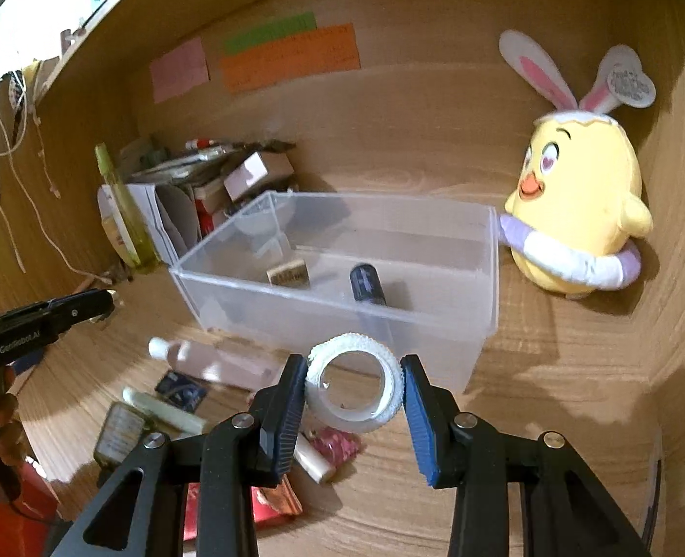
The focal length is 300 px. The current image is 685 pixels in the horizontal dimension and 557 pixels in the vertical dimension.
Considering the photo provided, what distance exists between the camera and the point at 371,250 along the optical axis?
1.113 ft

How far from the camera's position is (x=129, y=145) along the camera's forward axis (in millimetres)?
397

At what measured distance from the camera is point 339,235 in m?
0.345

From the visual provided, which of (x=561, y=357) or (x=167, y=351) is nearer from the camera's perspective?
(x=561, y=357)

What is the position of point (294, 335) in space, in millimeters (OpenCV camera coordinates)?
(-37, 43, 226)

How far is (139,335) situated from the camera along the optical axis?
293 millimetres

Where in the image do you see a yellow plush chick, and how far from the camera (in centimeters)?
(578, 201), 17.5 centimeters

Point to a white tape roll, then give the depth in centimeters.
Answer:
[354,389], 21.1 centimeters

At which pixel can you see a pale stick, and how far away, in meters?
[166, 412], 0.193 meters

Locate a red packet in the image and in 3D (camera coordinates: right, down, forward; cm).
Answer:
(269, 503), at (-4.3, 12.6, 13.2)

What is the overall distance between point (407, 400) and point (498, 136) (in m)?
0.332

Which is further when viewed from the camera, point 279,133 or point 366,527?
point 279,133

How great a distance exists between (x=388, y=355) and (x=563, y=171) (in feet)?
0.692

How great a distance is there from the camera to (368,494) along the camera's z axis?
146 mm

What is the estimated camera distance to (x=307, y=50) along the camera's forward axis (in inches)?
11.99

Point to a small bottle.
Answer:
[210,359]

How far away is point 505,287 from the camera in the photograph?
0.271 metres

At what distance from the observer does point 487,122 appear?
0.291 metres

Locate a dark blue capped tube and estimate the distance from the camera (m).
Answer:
(367,286), 0.255 m

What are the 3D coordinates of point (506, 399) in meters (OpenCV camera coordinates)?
(0.117, 0.086, 0.179)

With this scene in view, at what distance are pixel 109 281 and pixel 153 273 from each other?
0.321 feet

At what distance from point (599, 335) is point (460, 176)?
9.81 inches

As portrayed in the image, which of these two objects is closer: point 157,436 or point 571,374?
point 157,436
